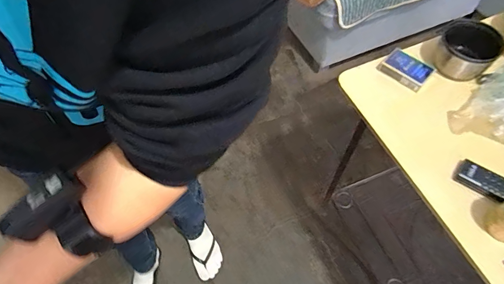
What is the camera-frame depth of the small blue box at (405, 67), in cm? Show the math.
Edge pixels: (385, 57), (426, 81)
Real size parallel to the image plane ≈ 9.3 cm
Size in the image = √((426 - 385)² + (81 - 57)²) = 48 px
Focal length ≈ 340 px
Depth = focal length · real size / size in the image = 340 · 9.3 / 48 = 65.9 cm
